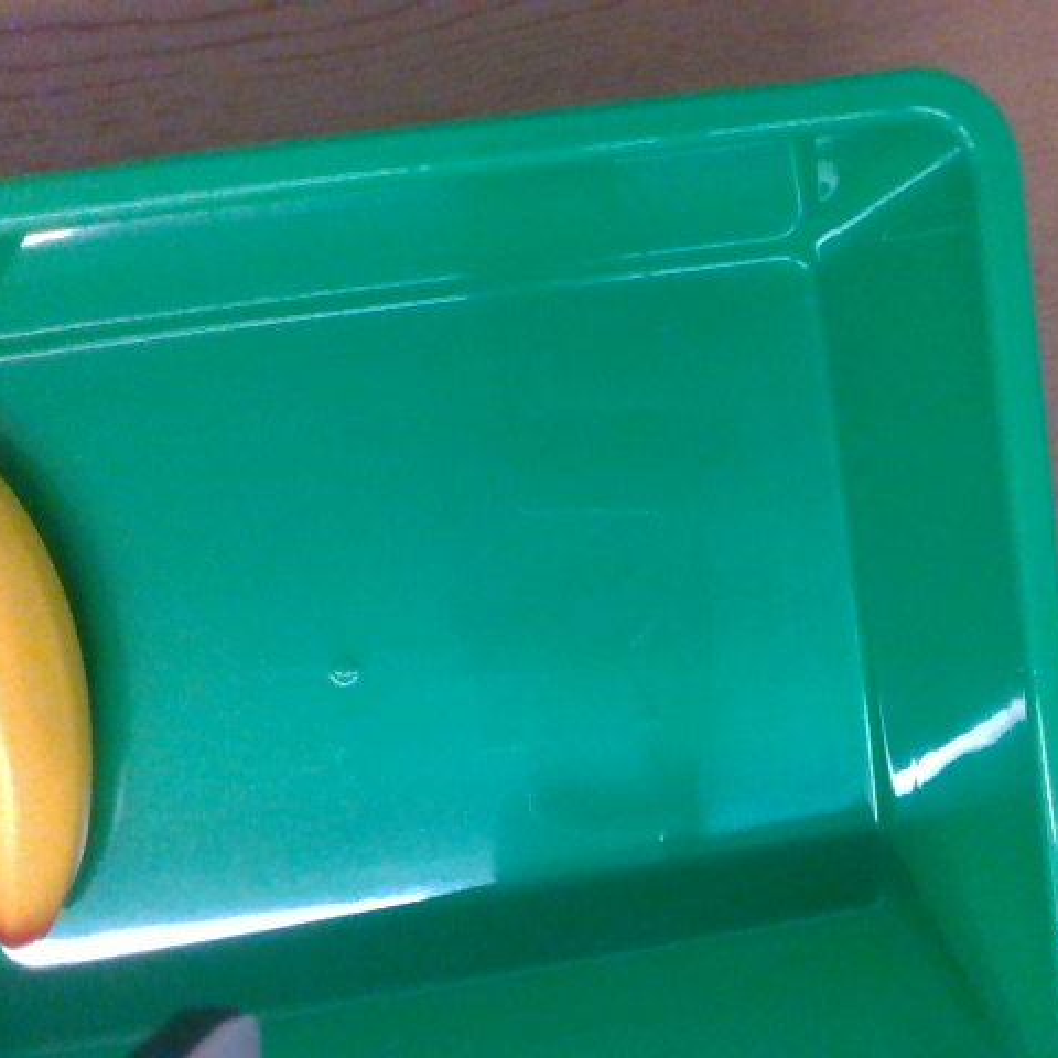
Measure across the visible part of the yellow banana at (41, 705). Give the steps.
True size ~ 12.2 cm
Endpoints: (41, 543), (41, 935)
Size in pixels = 935 - 543 = 392 px
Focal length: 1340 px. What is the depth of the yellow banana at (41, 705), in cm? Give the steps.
Distance = focal length * true size / size in pixels = 1340 * 12.2 / 392 = 41.7 cm
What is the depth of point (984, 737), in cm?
36.1
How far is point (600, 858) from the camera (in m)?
0.461
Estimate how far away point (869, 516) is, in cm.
42.6
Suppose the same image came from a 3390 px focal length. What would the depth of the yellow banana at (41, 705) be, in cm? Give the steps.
Distance = focal length * true size / size in pixels = 3390 * 12.2 / 392 = 105.5 cm
